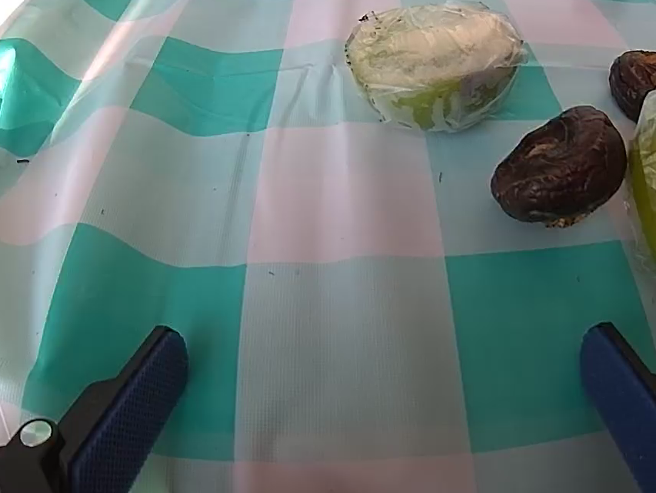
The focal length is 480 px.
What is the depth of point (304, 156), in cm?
15.8
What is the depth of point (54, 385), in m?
0.083
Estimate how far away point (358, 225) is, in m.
0.140
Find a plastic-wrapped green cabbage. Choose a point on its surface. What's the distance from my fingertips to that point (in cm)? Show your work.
Where the fingertips would meet: pixel (383, 324), depth ≈ 13.1 cm
Plastic-wrapped green cabbage: pixel (431, 67), depth ≈ 13.5 cm
Ahead = object depth − fingertip depth = 13.5 − 13.1 = 0.4 cm
Right of the fingertips ≈ 1.4 cm
Down from the fingertips ≈ -7.4 cm
Straight-line distance = √(ahead² + right² + down²) = √(0.4² + 1.4² + (-7.4)²) = 7.5 cm
